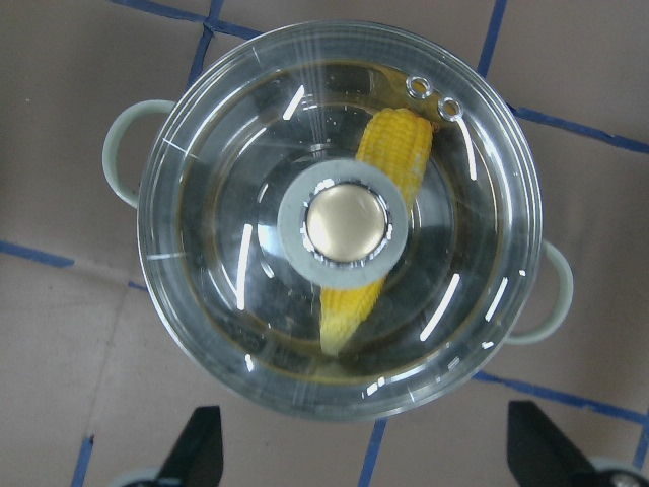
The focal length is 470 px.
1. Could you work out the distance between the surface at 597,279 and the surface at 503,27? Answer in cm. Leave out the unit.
24.2
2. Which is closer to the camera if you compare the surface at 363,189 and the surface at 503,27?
surface at 363,189
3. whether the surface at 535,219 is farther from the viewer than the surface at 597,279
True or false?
False.
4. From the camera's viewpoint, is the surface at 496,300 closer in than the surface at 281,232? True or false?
False.
